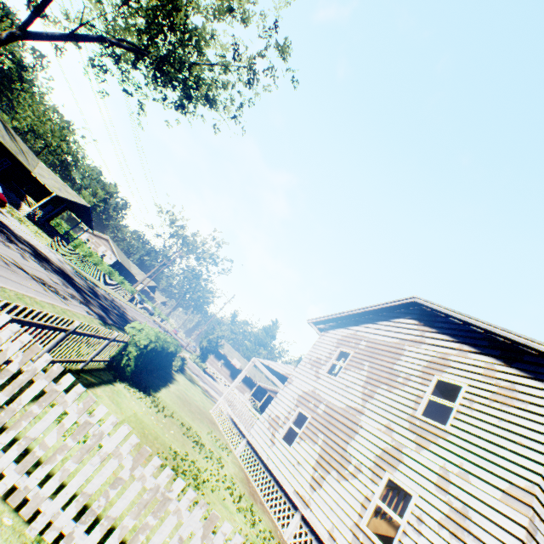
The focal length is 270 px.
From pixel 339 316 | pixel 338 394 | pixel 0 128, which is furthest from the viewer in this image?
pixel 0 128

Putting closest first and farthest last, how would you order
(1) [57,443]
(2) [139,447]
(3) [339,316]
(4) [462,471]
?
(1) [57,443]
(2) [139,447]
(4) [462,471]
(3) [339,316]

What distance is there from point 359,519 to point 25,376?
9.11 m

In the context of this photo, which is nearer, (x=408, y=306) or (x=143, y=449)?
(x=143, y=449)

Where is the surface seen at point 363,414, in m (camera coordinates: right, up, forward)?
(3.41, -5.32, 10.16)

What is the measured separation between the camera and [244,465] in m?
12.8

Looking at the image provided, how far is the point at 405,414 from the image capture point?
29.9 ft

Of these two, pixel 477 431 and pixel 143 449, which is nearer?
pixel 143 449

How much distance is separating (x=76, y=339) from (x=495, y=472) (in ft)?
34.7

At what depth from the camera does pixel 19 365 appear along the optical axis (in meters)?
3.41

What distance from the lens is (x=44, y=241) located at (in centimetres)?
2745

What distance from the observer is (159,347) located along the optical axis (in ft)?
35.9

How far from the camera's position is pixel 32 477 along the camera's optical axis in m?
3.12

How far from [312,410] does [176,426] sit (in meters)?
5.68

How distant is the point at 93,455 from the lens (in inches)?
195

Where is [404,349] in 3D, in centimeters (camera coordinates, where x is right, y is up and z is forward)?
(540, -318, 1112)

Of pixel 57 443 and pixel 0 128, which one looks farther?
pixel 0 128

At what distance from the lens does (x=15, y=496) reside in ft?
9.98

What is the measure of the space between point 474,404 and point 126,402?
10359 millimetres

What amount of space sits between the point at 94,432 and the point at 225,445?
11695 millimetres

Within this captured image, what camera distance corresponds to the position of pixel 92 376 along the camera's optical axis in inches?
313

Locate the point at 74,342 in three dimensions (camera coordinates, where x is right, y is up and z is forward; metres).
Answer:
(-4.71, -1.67, 6.48)

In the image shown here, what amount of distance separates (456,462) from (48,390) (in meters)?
9.32
